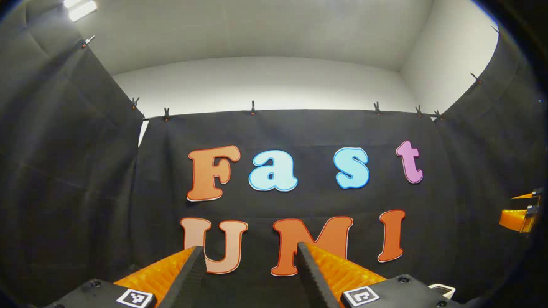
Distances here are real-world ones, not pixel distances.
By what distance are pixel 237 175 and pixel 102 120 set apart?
652mm

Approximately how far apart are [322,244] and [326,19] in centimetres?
223.1

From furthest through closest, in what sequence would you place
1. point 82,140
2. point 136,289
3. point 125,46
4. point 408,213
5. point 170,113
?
point 125,46 > point 170,113 > point 408,213 > point 82,140 > point 136,289

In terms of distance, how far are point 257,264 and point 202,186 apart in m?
0.432

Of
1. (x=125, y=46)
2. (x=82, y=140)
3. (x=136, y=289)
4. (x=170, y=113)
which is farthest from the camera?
(x=125, y=46)

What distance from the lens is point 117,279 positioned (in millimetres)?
454

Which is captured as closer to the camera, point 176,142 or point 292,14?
point 176,142

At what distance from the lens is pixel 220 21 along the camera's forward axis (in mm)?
1593

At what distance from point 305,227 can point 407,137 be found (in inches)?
28.63

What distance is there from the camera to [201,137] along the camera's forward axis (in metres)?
0.891

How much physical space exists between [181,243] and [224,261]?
0.666ft

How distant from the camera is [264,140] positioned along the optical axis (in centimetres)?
88.2

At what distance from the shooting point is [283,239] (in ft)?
2.285

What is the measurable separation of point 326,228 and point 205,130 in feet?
2.424

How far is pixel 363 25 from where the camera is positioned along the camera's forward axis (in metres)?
1.588

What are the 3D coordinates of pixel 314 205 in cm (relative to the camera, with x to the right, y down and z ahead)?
(16.4, 22.9, 75.1)

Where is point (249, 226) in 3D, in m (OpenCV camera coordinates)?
(-0.089, 0.321, 0.719)

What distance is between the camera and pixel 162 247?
663 mm

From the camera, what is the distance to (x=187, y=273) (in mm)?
91

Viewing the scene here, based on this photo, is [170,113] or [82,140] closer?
[82,140]

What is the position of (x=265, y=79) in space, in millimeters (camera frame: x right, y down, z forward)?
(-68, -851, 1872)

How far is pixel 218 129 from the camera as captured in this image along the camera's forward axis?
0.913 m

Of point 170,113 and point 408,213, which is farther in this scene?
point 170,113
